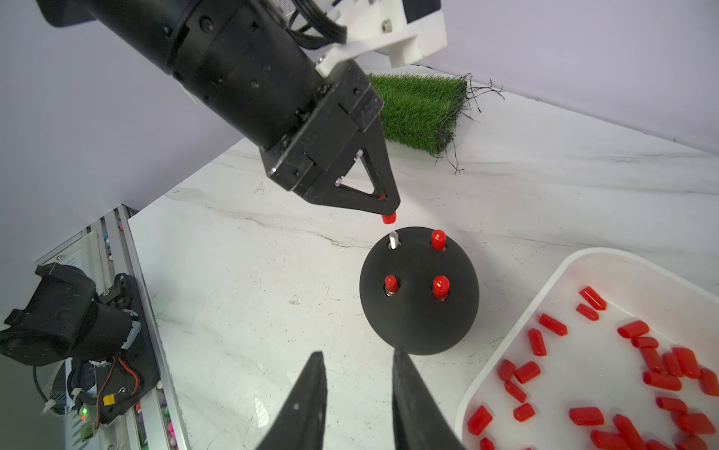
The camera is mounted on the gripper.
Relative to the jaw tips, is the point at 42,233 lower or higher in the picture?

The point at 42,233 is higher in the picture.

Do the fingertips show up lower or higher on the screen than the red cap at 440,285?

In the camera image, the fingertips appear lower than the red cap at 440,285.

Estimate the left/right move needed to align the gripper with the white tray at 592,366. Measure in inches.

9.1 inches to the right, approximately.

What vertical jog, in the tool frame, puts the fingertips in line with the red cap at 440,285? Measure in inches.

Go 1.6 inches down.

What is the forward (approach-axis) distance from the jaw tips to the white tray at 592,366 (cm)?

About 9.9 centimetres, forward only.

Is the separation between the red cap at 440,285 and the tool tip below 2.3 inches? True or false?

false

